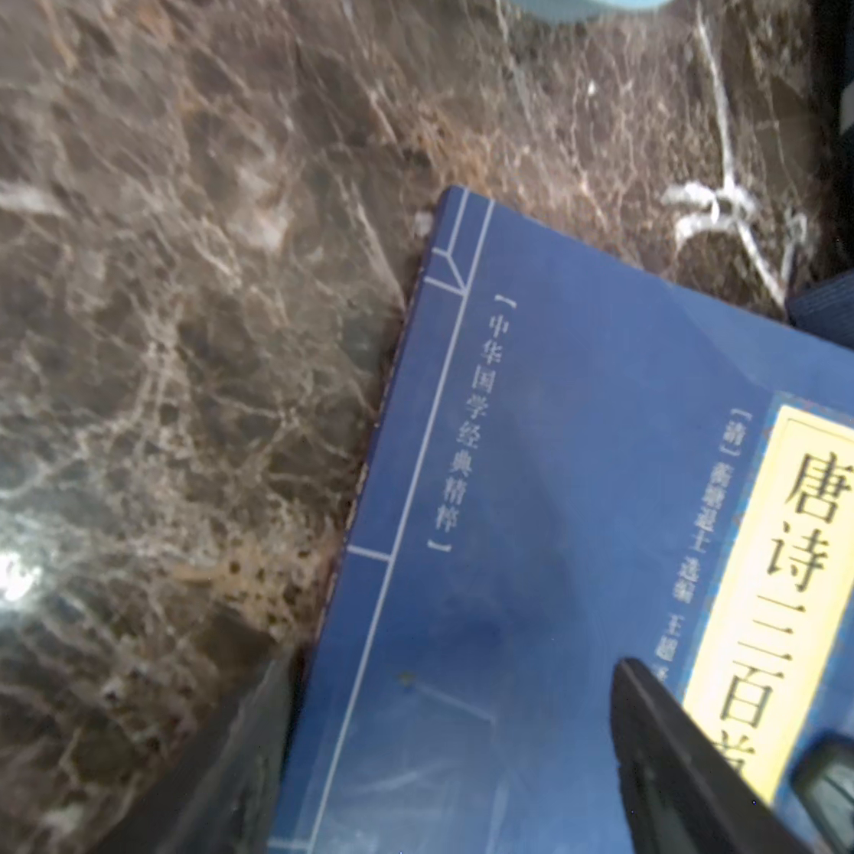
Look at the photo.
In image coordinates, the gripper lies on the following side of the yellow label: left.
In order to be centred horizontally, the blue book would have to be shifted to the left.
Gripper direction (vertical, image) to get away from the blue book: down.
